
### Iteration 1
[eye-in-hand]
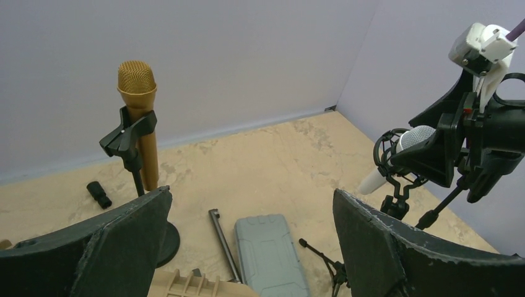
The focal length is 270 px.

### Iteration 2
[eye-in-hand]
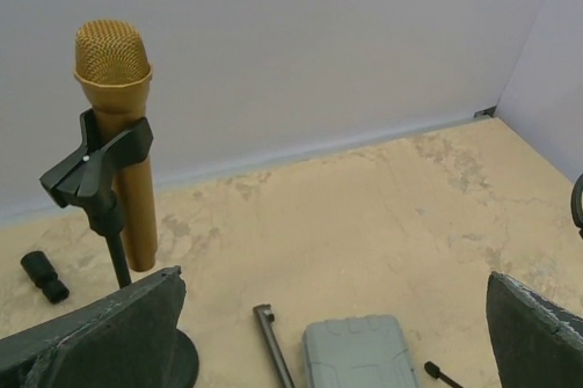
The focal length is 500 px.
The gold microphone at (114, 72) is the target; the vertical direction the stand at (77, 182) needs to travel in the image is up.
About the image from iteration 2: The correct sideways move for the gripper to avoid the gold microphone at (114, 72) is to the right.
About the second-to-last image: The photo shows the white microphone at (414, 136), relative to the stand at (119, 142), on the right.
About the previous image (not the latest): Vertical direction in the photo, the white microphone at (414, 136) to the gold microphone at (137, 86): up.
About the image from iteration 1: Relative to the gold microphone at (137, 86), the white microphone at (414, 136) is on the right in the image.
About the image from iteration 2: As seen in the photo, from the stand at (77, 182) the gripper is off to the right.
